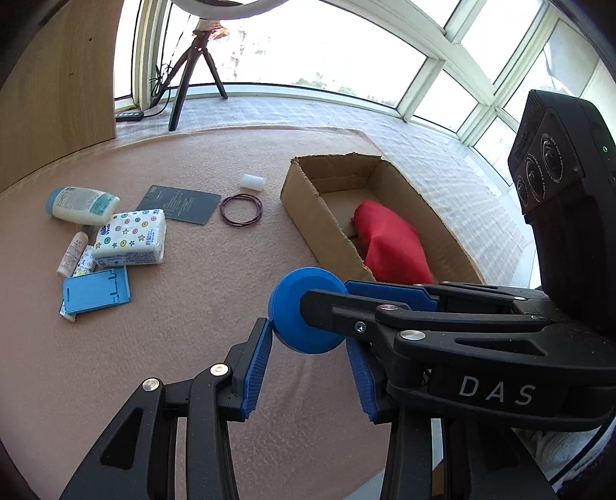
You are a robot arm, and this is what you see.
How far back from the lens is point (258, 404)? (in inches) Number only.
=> 6.6
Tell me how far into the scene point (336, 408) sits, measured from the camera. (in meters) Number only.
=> 0.184
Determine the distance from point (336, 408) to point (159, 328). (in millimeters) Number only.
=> 172
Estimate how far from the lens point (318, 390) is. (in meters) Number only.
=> 0.189
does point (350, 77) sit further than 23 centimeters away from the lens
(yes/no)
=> Yes.
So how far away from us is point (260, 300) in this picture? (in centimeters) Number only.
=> 21.8
